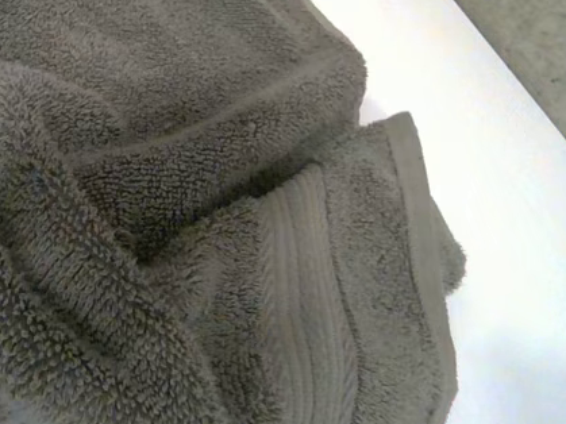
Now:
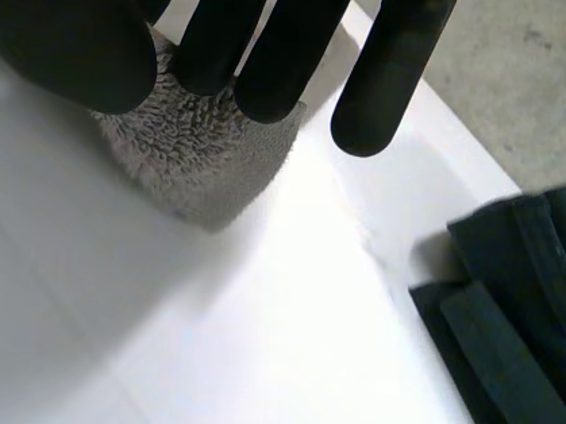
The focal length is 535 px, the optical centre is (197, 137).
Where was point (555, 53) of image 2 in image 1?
out of view
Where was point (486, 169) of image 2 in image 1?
out of view
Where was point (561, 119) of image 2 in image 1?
out of view
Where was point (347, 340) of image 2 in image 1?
out of view
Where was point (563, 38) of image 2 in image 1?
out of view
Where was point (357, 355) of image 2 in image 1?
out of view
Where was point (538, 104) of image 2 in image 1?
out of view
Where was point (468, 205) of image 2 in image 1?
out of view
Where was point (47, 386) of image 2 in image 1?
out of view
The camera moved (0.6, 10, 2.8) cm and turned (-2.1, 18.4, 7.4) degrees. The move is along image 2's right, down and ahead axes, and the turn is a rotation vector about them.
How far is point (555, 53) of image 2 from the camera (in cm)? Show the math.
In image 1: out of view, so can't triangulate
Estimated depth ≈ 53.1 cm
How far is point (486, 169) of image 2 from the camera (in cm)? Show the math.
In image 1: out of view, so can't triangulate
Estimated depth ≈ 53.5 cm
